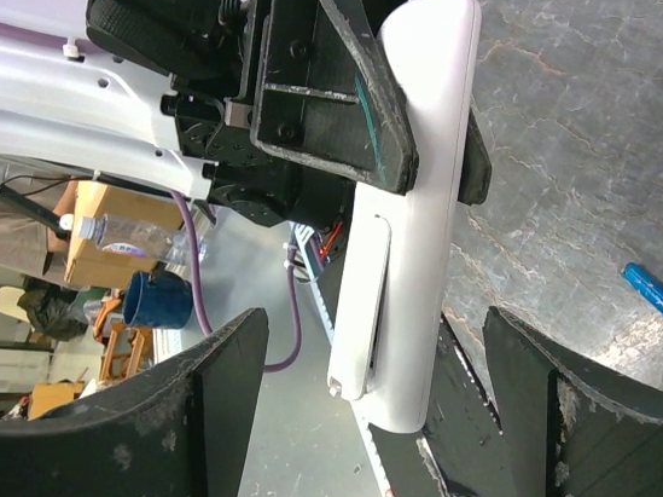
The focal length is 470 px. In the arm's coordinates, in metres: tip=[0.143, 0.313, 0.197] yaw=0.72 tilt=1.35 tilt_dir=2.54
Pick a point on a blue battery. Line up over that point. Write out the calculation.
Blue battery: pixel (637, 275)
Where the gripper would land: (373, 316)
Offset right in the image ≈ 0.023 m
Offset up in the image ≈ 0.046 m
Image right, in the arm's axes = (cos(yaw), sin(yaw)) = (cos(0.72), sin(0.72)) = (0.752, 0.659)
Image up, in the arm's axes = (-sin(yaw), cos(yaw)) = (-0.659, 0.752)
Move = offset right · image right + offset up · image up = 0.023 · (0.752, 0.659) + 0.046 · (-0.659, 0.752) = (-0.013, 0.050) m
Goal = tip + move = (0.143, 0.313) + (-0.013, 0.050) = (0.130, 0.363) m
Distance to move = √((-0.013)² + 0.050²) = 0.052 m
Lined up before moving (within 0.02 m)? 0.052 ≥ 0.02, so no
